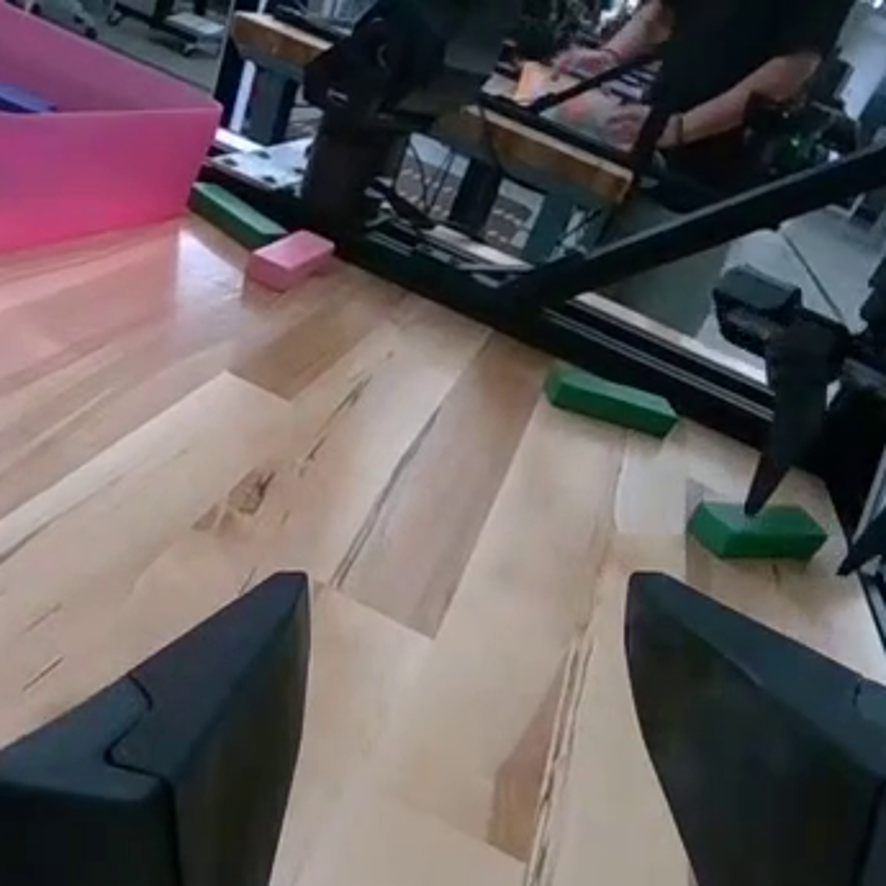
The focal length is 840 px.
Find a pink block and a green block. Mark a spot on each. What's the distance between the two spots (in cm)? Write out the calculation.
Pink block: at (283, 260), depth: about 47.1 cm
Green block: at (581, 394), depth: about 46.6 cm
Gap across the image: about 18.4 cm
Depth gap = 47.1 - 46.6 = 0.5 cm
Distance = sqrt(gap across the image^2 + depth gap^2) = sqrt(18.4^2 + 0.5^2) = 18.4 cm
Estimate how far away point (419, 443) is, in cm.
38.0
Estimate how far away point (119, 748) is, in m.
0.062
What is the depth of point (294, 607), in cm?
9.4
